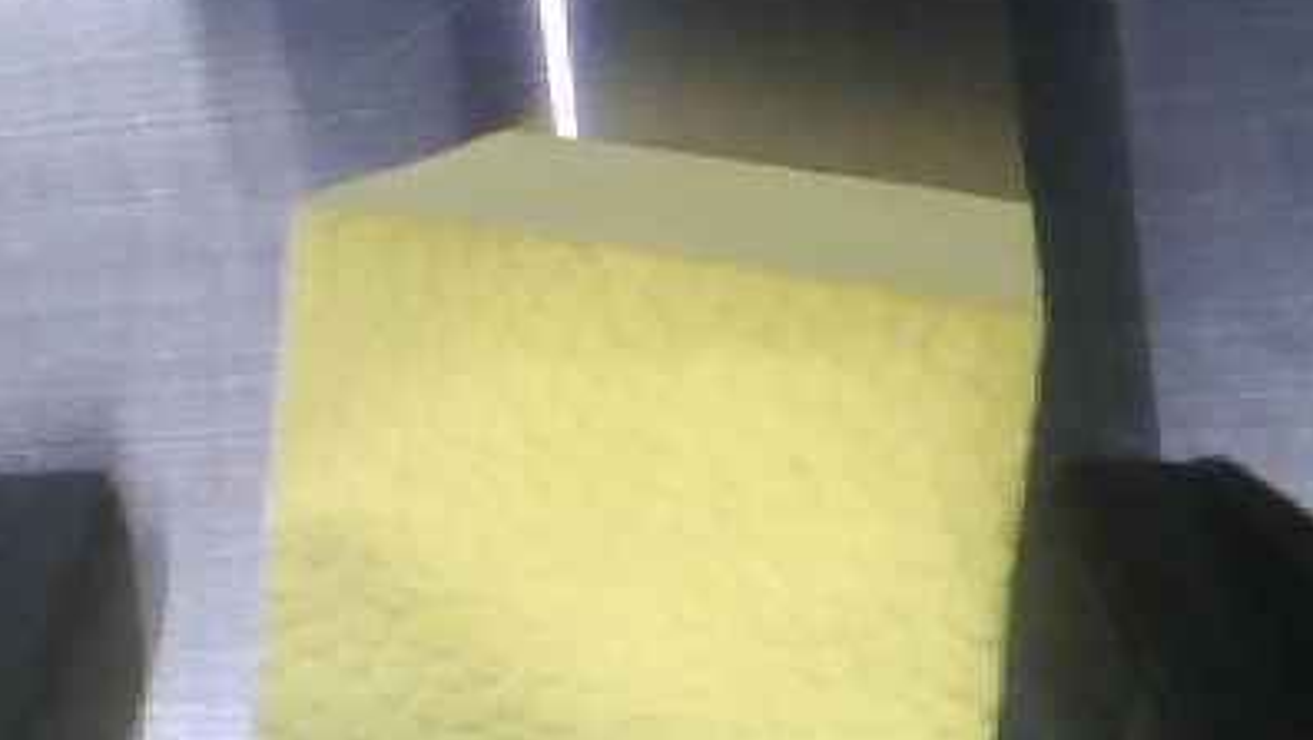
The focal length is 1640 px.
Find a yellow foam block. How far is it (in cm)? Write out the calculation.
Pixel: (654, 439)
Opposite edges: (271, 521), (1002, 609)
Apparent span = √((1002 − 271)² + (609 − 521)²) = 736 px
Real span ≈ 4.9 cm
Depth = focal length × real span / apparent span = 1640 × 4.9 / 736 = 10.9 cm
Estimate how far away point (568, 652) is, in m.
0.107
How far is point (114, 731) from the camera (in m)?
0.106
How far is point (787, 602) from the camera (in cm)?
10.5
